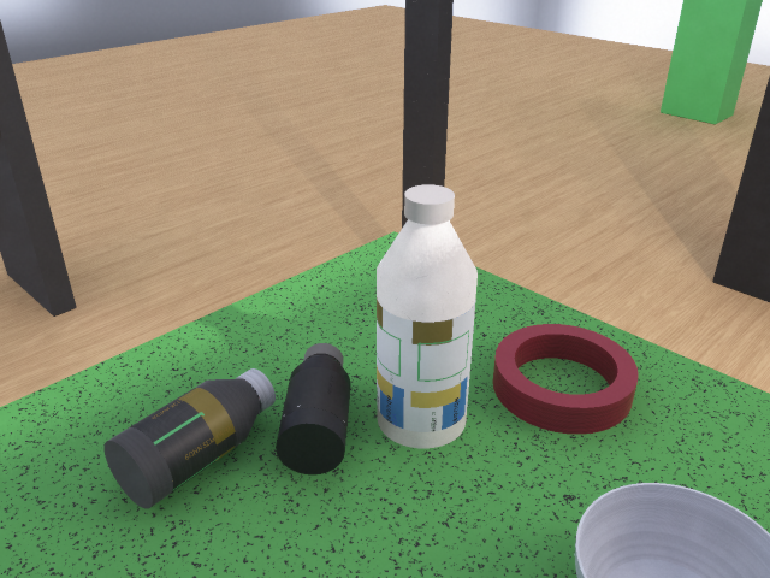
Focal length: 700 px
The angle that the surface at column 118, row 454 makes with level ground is 90°.
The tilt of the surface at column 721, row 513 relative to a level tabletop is 83°.
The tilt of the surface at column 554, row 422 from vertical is 0°.
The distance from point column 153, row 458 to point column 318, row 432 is 9.9 cm.
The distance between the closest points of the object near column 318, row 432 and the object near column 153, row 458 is 0.8 cm.
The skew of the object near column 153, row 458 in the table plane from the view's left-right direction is 51°.
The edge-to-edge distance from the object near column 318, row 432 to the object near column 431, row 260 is 1.9 cm.
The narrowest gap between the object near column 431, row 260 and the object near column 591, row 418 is 3.0 cm.
